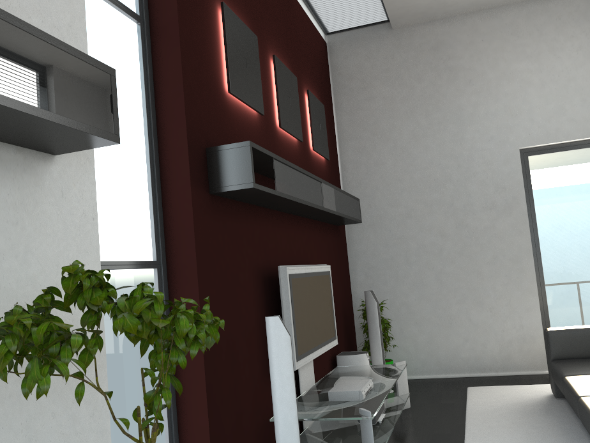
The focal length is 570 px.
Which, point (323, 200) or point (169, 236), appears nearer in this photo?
point (169, 236)

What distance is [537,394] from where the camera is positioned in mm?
5641

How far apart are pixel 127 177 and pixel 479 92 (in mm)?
5226

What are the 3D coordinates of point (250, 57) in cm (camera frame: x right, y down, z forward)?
(-35, -130, 453)

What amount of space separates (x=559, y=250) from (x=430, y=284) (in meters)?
1.58

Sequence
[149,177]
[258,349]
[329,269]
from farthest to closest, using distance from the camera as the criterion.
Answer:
[329,269] → [258,349] → [149,177]

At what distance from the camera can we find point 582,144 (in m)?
6.73

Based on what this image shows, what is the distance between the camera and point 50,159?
7.47 ft

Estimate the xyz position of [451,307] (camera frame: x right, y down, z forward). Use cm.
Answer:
(194, 107, 697)

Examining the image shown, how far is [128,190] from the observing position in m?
3.15

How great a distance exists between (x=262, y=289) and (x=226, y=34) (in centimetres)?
189

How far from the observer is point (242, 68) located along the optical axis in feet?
14.2

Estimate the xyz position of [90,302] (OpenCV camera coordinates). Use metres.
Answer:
(-0.59, 0.23, 1.65)

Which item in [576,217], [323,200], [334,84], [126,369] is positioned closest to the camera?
[126,369]

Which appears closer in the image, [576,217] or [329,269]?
[329,269]

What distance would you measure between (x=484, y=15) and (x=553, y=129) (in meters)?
1.68

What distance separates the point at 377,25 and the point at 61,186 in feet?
19.9

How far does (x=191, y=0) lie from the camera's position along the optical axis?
3.73 m

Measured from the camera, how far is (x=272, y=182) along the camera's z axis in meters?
4.86

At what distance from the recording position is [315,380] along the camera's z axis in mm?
5383

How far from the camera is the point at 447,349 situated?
695 centimetres

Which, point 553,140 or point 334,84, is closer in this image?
point 553,140

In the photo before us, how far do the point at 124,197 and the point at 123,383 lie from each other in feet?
3.21
